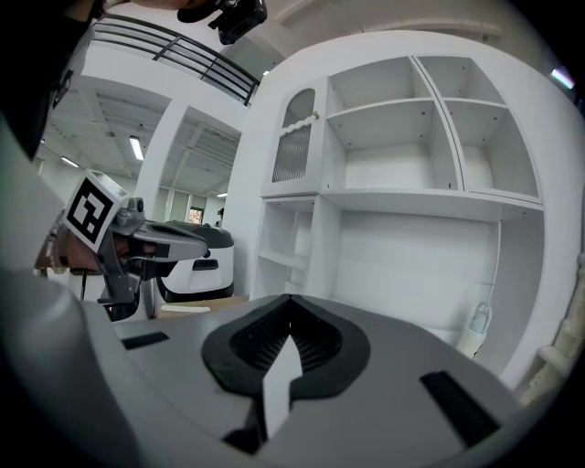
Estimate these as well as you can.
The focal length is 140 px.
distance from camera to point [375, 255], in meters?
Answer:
Approximately 0.523 m
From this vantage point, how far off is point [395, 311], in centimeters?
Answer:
Approximately 43.5 cm
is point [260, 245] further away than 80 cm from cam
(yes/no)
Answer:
No
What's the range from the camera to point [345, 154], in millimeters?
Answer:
Approximately 601 mm
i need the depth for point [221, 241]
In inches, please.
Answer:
Approximately 33.8 in
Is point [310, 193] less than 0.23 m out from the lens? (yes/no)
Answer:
No
